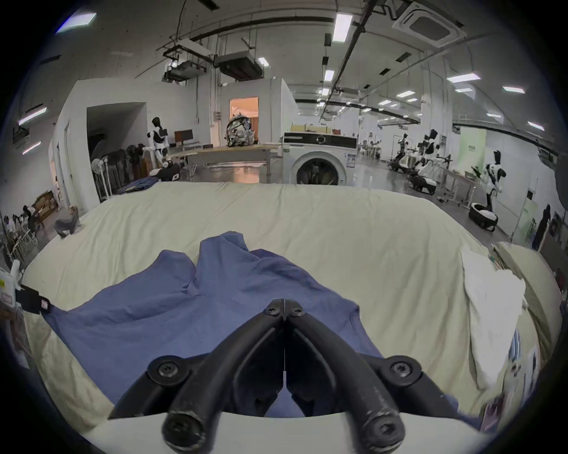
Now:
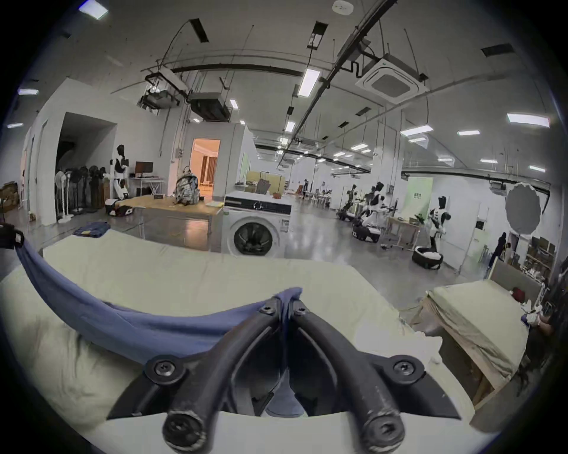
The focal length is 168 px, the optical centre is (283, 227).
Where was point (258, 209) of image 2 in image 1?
[321, 143]
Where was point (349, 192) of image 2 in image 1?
[400, 142]
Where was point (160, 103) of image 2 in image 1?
[186, 74]
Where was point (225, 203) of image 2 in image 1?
[285, 140]
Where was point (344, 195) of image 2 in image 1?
[395, 145]
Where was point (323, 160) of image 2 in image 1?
[368, 110]
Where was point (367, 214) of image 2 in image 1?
[423, 163]
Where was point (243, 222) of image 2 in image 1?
[305, 159]
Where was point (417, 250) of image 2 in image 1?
[474, 207]
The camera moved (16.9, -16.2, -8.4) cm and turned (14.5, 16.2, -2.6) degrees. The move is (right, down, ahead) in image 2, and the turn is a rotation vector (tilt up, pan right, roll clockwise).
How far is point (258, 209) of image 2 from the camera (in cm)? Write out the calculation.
In image 1: (321, 143)
Lens distortion: too large to triangulate
Estimated depth ≈ 140.3 cm
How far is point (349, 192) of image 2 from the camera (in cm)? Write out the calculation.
In image 1: (400, 142)
Lens distortion: too large to triangulate
Estimated depth ≈ 644.5 cm
